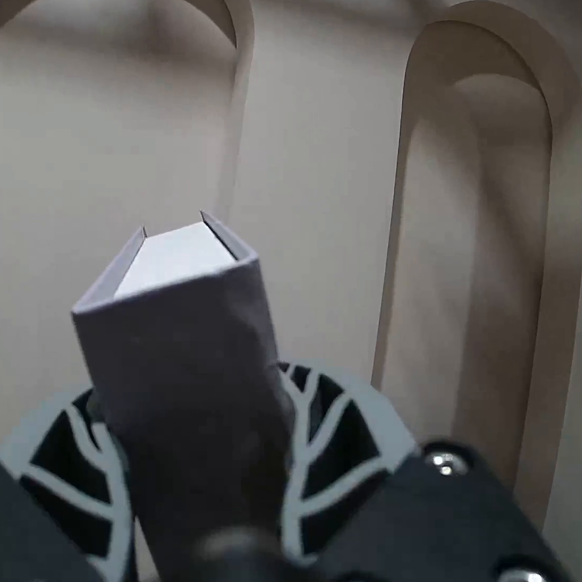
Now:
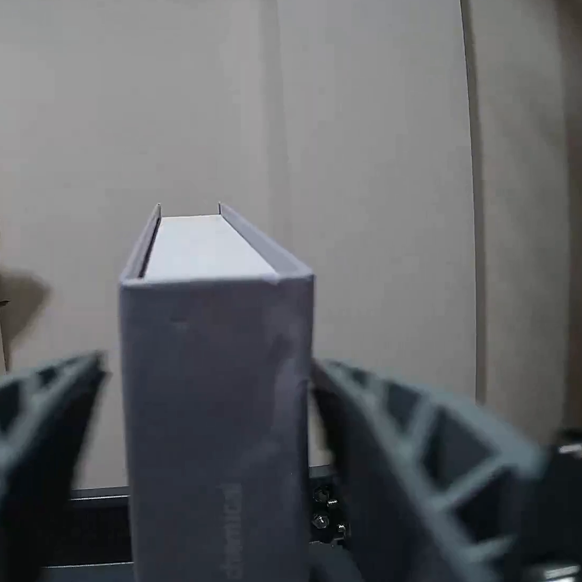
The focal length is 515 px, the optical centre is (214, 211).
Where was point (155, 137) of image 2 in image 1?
[105, 244]
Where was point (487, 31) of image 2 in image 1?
[414, 210]
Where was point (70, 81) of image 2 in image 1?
[39, 177]
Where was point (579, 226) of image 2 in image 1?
[466, 394]
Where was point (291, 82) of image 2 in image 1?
[236, 228]
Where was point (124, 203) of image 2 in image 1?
[62, 300]
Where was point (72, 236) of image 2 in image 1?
[5, 320]
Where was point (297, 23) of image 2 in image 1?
[252, 178]
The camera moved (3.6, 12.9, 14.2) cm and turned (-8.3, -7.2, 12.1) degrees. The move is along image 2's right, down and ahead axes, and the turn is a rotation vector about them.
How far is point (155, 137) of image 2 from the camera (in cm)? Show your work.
Match in image 1: (105, 244)
Lens distortion: small
Without the rotation = (105, 244) rotated by (8.3, 7.2, -12.1) degrees = (172, 185)
Shift in y = 185 − 137 = 48 px
Pixels from centre = 185 − 211 = -26 px
Depth = (focal length × move down − pixels from centre × move ahead) / shift = (515 × 12.9 − (-26) × 14.2) / 48 = (6643.5 − (-369.2)) / 48 = 7012.7 / 48 = 146.1 cm
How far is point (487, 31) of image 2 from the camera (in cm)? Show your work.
Match in image 1: (414, 210)
Lens distortion: too large to triangulate
Depth ≈ 150.3 cm
